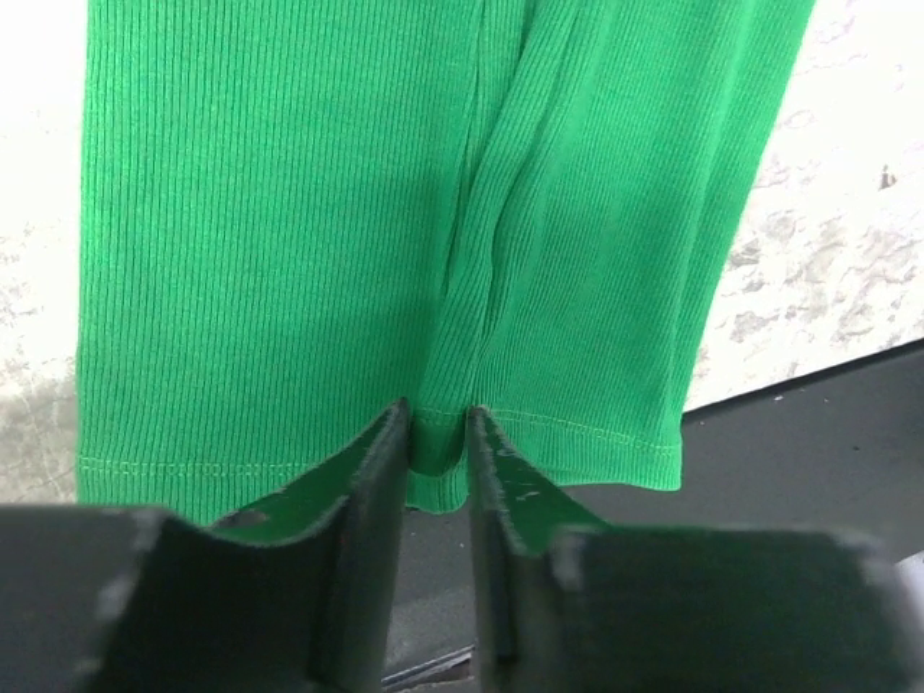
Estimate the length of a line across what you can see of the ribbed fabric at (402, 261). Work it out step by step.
Real size ≈ 18.1 cm
Edge pixels: (81, 261), (722, 261)
Size in pixels = 722 - 81 = 641 px
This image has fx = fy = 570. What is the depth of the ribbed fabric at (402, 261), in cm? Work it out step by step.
Distance = focal length · real size / size in pixels = 570 · 18.1 / 641 = 16.1 cm
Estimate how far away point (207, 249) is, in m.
0.135
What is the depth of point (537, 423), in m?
0.177
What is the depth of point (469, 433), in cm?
12.8
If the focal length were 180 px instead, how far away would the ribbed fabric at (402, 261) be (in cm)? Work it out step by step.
Distance = focal length · real size / size in pixels = 180 · 18.1 / 641 = 5.1 cm
